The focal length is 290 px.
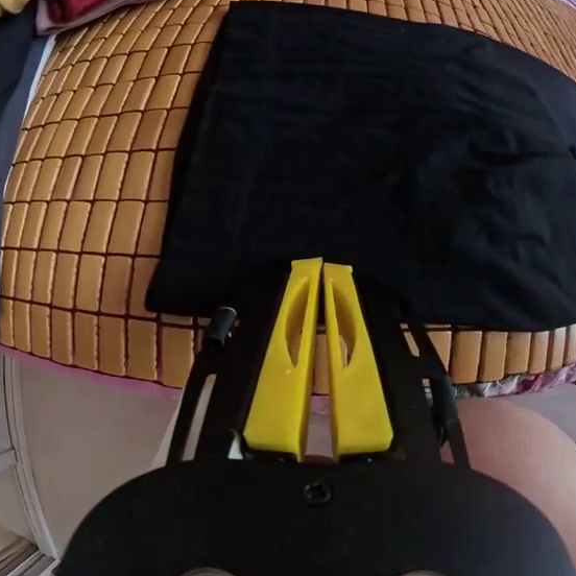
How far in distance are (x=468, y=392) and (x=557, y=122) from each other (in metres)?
0.370

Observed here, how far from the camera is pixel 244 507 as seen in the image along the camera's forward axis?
0.157ft

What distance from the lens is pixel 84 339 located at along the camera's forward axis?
0.219m

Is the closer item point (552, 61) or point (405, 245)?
point (405, 245)

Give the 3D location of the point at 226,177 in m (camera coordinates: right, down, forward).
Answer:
(-0.051, -0.087, 0.225)

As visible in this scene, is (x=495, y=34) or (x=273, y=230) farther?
(x=495, y=34)

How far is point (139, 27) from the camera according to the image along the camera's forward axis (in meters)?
0.265

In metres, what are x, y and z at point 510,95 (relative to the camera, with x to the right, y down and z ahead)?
(0.268, -0.234, 0.240)

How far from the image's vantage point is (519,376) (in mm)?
215

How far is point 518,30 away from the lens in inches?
11.37

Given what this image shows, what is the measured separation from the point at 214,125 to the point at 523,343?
1.140ft

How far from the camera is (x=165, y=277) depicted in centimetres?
21.6

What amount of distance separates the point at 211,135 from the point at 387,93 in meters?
0.175

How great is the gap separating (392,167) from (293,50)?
172 mm

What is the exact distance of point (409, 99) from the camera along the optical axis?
236mm

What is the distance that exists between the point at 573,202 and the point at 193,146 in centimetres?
40.4

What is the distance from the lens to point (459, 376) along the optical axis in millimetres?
215

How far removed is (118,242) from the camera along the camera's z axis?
0.747 feet

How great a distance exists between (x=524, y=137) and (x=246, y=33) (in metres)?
0.335

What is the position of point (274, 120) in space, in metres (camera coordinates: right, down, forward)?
(-0.015, -0.146, 0.232)

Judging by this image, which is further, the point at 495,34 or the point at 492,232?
the point at 495,34
